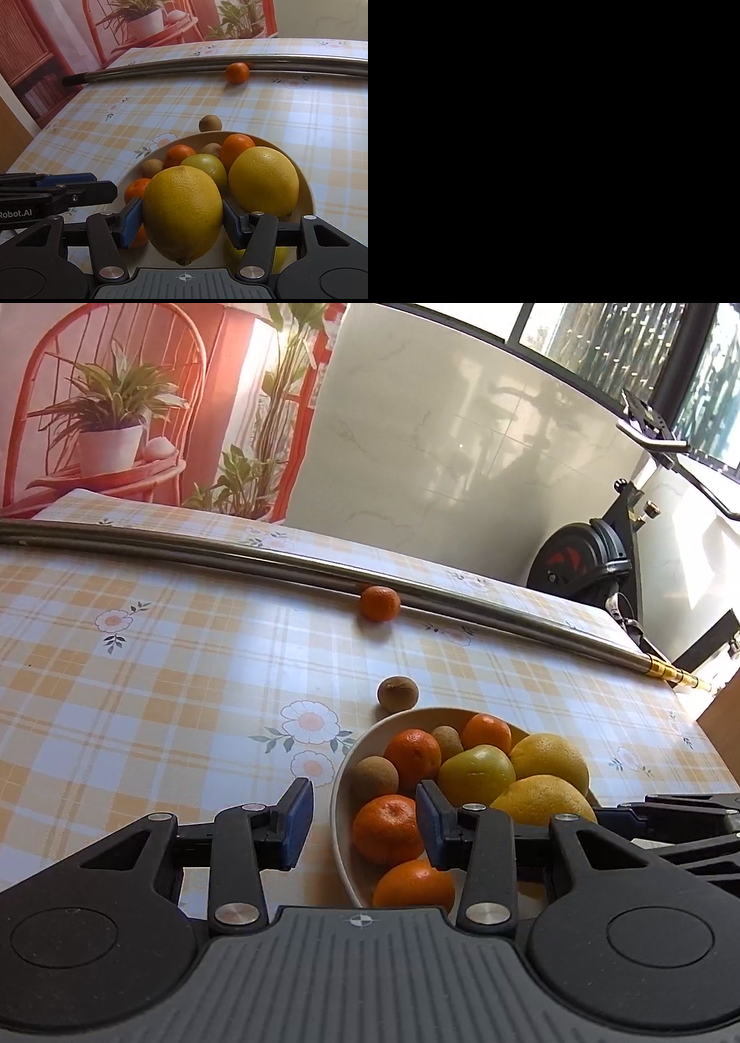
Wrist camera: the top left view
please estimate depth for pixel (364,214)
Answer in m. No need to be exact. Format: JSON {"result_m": 0.16}
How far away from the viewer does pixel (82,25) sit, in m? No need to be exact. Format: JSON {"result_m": 0.66}
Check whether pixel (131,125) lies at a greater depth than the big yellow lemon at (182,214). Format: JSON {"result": true}
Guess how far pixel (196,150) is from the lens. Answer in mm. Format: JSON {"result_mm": 263}
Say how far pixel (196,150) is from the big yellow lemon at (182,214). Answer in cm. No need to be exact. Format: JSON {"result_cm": 16}
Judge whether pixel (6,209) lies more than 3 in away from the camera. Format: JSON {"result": true}
